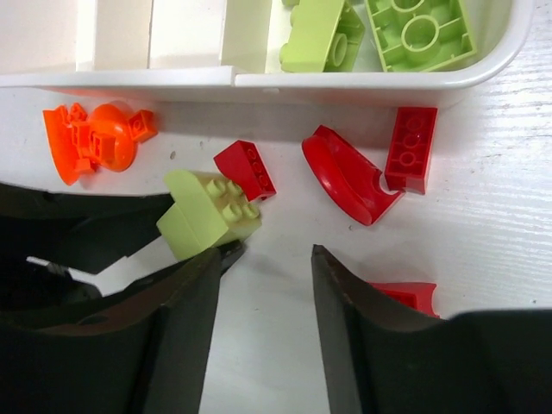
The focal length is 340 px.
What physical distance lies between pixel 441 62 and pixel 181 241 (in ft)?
0.465

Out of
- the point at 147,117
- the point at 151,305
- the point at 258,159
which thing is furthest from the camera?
the point at 147,117

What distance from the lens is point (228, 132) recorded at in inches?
7.80

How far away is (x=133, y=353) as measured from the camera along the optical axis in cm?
6.1

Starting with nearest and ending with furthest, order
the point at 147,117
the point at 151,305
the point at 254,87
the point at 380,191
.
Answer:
the point at 151,305, the point at 254,87, the point at 380,191, the point at 147,117

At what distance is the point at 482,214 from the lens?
14.1cm

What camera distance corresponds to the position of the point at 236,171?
0.587 feet

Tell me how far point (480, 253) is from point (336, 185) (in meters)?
0.069

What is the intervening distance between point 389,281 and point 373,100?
0.083 meters

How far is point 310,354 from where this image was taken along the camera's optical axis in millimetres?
182

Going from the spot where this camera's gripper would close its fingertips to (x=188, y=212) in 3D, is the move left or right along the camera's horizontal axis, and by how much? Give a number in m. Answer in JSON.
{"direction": "left", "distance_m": 0.040}

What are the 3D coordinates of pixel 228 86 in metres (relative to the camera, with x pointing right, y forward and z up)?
(-0.018, 0.125, 0.045)

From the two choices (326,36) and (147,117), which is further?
(147,117)

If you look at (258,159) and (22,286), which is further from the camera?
(258,159)

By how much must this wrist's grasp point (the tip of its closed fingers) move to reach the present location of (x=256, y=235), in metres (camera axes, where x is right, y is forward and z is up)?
(-0.007, 0.044, 0.004)

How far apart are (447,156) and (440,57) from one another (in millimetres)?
41

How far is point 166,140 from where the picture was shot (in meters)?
0.221

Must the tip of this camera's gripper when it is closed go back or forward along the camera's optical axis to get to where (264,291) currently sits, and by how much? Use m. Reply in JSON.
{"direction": "forward", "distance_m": 0.044}

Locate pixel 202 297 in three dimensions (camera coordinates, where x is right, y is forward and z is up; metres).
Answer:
(-0.025, 0.113, -0.029)

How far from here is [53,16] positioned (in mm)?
236

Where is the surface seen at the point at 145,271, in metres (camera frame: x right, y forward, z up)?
(-0.093, 0.239, -0.043)

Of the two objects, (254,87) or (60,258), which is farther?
(60,258)

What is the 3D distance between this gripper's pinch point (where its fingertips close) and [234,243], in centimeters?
3.9

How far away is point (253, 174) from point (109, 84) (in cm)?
7.7

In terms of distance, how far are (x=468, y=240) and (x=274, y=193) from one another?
0.095 meters

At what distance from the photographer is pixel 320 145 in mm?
141

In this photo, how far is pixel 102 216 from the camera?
15.2 centimetres
